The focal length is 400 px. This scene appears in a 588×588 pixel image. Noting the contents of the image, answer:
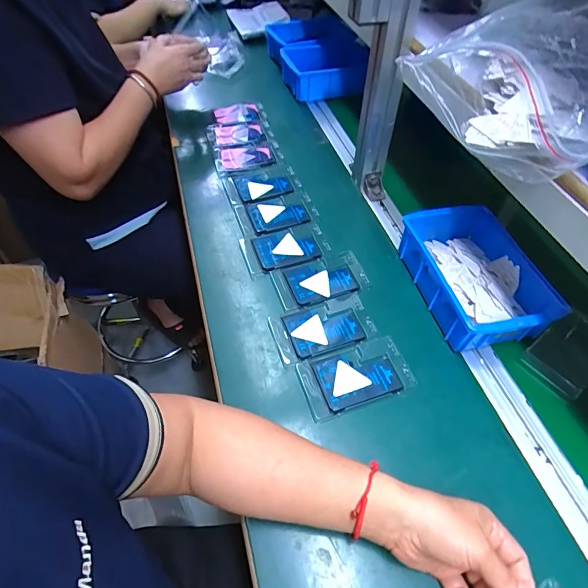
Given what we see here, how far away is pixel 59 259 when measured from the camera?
2.784ft

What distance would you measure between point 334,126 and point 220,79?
0.30 meters

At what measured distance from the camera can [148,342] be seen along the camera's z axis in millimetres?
1247

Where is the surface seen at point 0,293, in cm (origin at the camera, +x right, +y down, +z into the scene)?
(-63.7, -0.2, 86.0)

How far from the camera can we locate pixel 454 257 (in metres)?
0.54

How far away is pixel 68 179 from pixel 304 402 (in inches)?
21.29

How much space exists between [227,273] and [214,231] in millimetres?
85

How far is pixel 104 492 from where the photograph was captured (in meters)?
0.26

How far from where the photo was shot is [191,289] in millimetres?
1036

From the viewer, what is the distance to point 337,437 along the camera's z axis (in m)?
0.43

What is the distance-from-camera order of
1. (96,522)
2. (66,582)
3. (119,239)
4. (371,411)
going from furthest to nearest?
(119,239) > (371,411) > (96,522) > (66,582)

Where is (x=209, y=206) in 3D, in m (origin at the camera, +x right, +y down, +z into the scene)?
(-0.140, -0.146, 0.662)

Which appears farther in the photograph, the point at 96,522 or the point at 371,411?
the point at 371,411

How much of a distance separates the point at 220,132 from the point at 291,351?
50.0 centimetres

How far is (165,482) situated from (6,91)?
39.83 inches

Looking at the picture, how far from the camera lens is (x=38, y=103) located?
3.059 feet

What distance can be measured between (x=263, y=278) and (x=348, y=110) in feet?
1.56

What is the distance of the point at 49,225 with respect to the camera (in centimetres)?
75.4

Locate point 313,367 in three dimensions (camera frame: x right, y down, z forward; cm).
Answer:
(2.4, 8.8, 47.9)

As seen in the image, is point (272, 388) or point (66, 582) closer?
point (66, 582)

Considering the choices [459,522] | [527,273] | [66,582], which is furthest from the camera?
[527,273]

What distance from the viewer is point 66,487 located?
22.6 centimetres

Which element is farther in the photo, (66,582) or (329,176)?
(329,176)
